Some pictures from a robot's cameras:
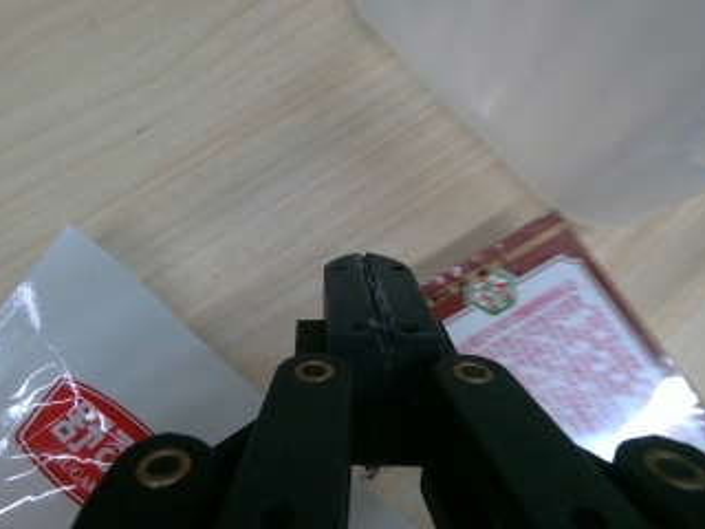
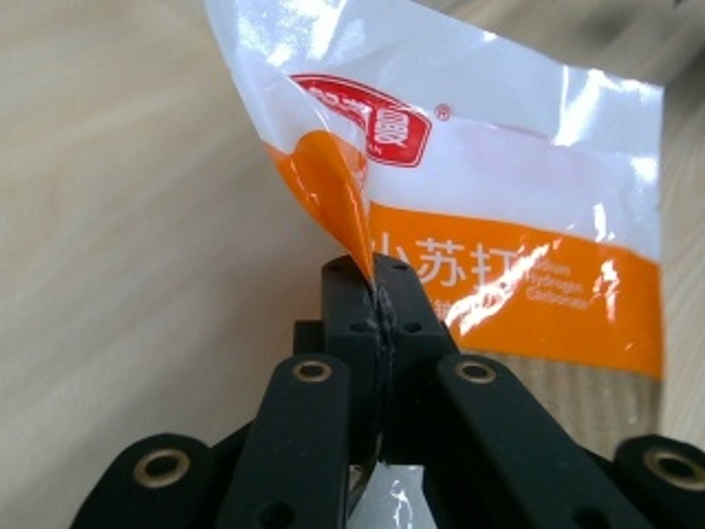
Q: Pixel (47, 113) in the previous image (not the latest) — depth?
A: 16.2 cm
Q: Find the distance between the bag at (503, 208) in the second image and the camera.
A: 14.9 cm
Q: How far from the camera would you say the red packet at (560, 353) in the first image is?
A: 14.8 cm
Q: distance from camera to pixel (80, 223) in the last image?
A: 15.2 cm
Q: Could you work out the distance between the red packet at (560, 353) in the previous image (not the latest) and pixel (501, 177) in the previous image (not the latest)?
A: 6.0 cm
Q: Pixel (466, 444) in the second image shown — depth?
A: 6.2 cm
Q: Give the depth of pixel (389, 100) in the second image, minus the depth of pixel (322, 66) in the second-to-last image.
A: -3.9 cm
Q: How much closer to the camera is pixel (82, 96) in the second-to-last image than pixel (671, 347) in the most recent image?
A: 2.8 cm
